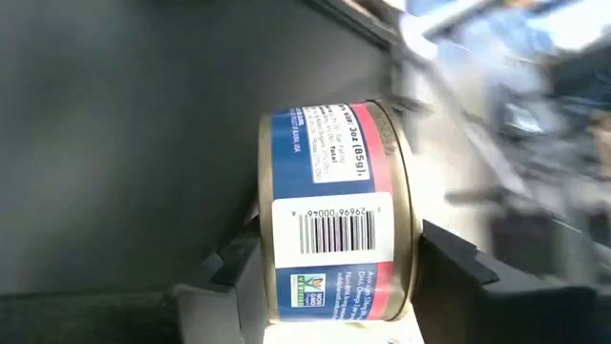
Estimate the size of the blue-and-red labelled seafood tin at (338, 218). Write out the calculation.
Actual span ≈ 6.8 cm
Edges: (330, 105), (347, 320)
Span in pixels = √((347 - 330)² + (320 - 105)²) = 216 px
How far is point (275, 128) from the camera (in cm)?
9.5
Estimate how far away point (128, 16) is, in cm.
29.2
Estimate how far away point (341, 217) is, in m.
0.083
